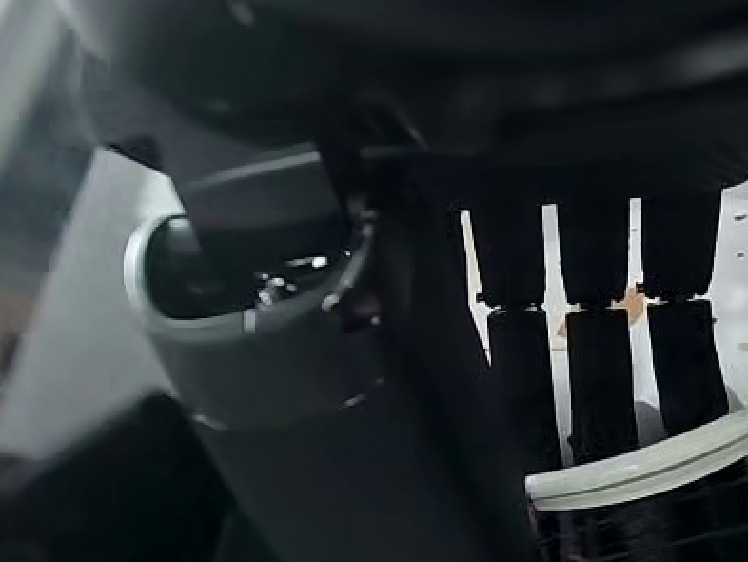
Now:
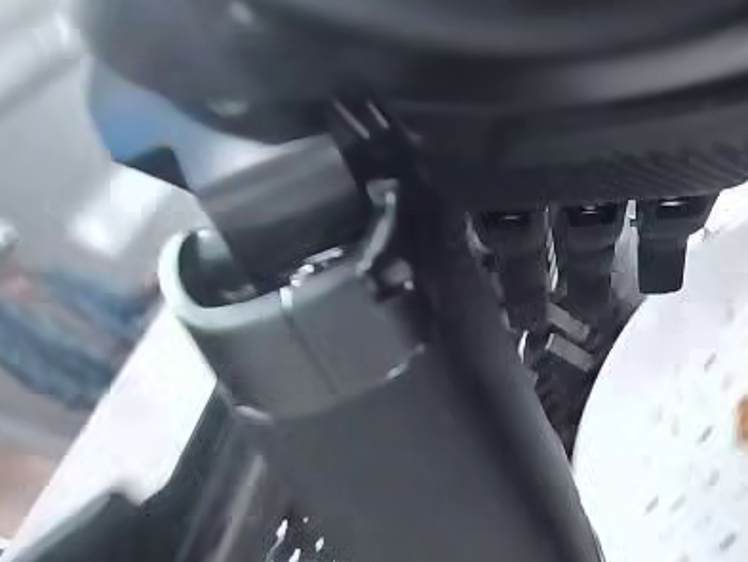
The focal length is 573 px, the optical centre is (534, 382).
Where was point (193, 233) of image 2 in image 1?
on the gripper
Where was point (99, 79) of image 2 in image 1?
on the gripper
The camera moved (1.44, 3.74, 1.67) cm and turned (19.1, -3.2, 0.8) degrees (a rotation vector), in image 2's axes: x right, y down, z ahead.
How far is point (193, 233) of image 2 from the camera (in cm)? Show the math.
Same point in image 1: it moves with the camera, so can't triangulate
Depth by eye ≈ 5.4 cm
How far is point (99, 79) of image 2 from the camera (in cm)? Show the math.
Same point in image 1: it moves with the camera, so can't triangulate
Depth by eye ≈ 4.8 cm
